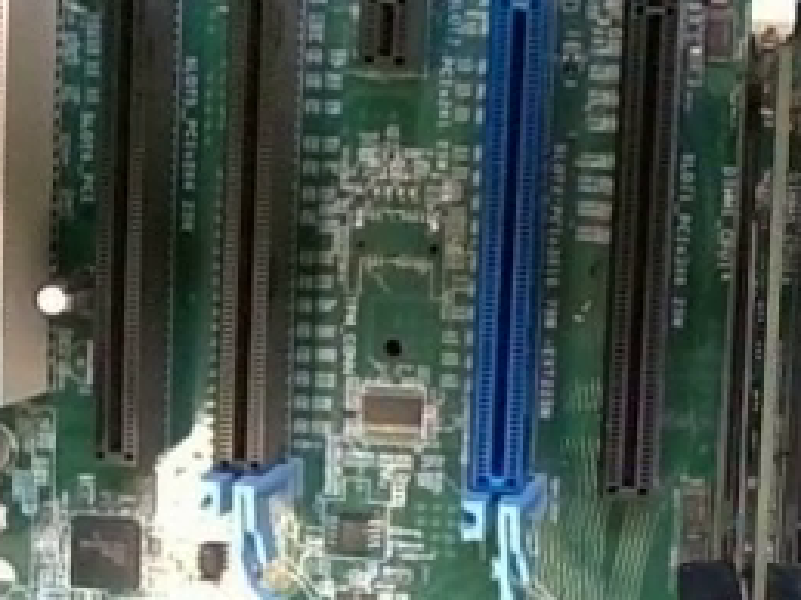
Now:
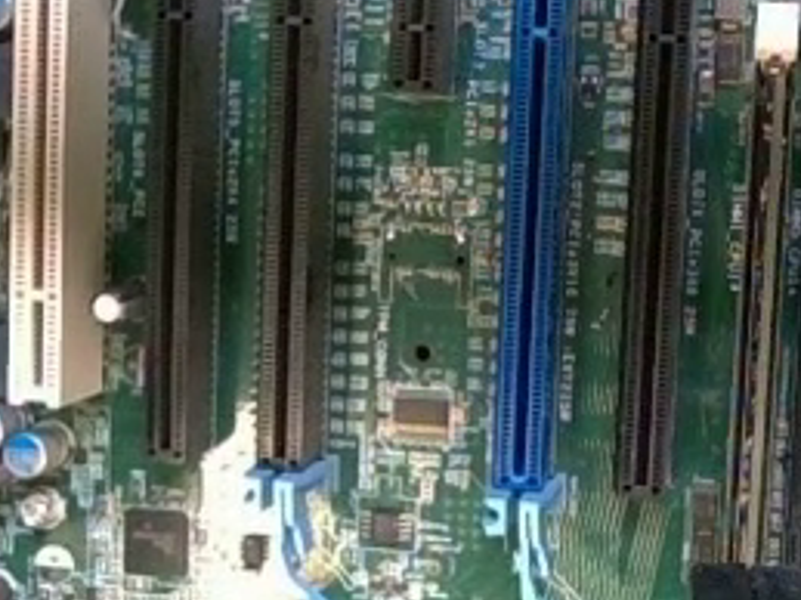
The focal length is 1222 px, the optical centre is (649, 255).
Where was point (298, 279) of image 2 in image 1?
[259, 270]
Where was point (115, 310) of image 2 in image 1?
[62, 303]
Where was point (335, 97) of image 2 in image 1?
[300, 75]
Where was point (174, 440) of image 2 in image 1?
[125, 442]
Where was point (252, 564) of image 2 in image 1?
[209, 575]
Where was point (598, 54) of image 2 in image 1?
[580, 29]
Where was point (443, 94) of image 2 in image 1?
[416, 71]
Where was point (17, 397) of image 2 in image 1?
out of view
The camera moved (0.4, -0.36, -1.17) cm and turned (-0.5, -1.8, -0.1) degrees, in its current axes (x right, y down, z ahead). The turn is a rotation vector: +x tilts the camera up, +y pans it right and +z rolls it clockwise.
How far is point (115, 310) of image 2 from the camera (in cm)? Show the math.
In image 1: (62, 303)
Lens distortion: small
Without the rotation = (62, 303) rotated by (0.5, 1.8, 0.1) degrees = (109, 291)
Disparity in y = 291 - 310 = -19 px
Pixels from centre = 291 - 255 = 36 px
Depth = (focal length * move down - pixels from centre * move ahead) / disparity = (1222 * (-0.36) - 36 * (-1.17)) / (-19) = (-439.92 - (-42.12)) / (-19) = -397.8 / (-19) = 20.9 cm
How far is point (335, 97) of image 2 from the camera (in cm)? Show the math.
In image 1: (300, 75)
Lens distortion: small
Without the rotation = (300, 75) rotated by (0.5, 1.8, 0.1) degrees = (341, 65)
Disparity in y = 65 - 97 = -32 px
Pixels from centre = 65 - 255 = -190 px
Depth = (focal length * move down - pixels from centre * move ahead) / disparity = (1222 * (-0.36) - (-190) * (-1.17)) / (-32) = (-439.92 - 222.3) / (-32) = -662.22 / (-32) = 20.7 cm
